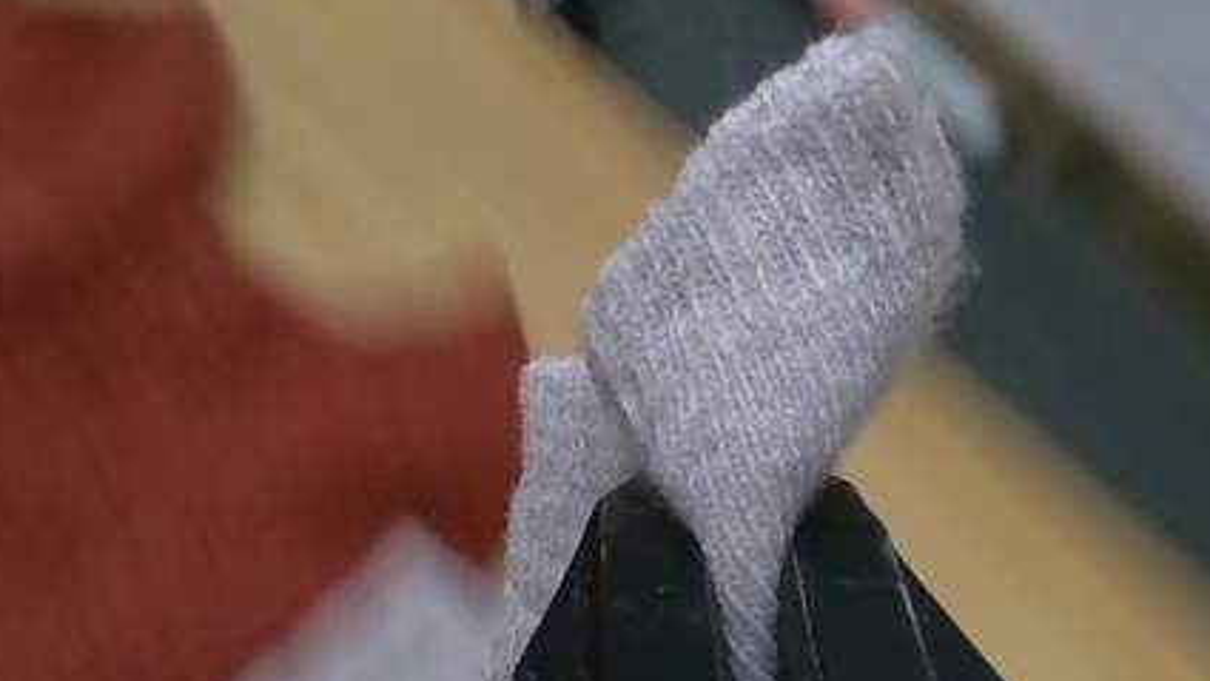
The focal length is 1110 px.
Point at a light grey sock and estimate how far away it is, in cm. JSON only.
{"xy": [772, 292], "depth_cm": 7.7}
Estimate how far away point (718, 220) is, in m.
0.08
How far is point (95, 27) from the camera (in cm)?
23.1
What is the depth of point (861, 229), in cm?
7.7
